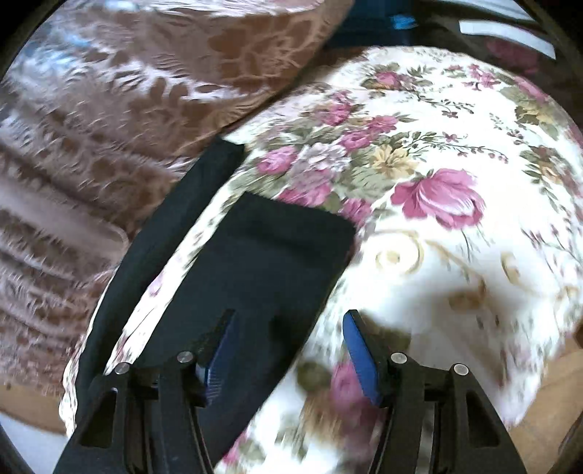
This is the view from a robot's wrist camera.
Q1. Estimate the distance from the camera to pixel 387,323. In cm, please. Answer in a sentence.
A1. As far as I can tell, pixel 387,323 is 11.8 cm from the camera.

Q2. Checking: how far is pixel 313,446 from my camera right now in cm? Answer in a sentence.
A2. The distance between the lens and pixel 313,446 is 9.8 cm.

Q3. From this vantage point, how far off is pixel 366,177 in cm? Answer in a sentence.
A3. Pixel 366,177 sits 18.3 cm from the camera.

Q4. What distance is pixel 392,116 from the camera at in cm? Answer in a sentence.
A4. As far as I can tell, pixel 392,116 is 19.6 cm from the camera.

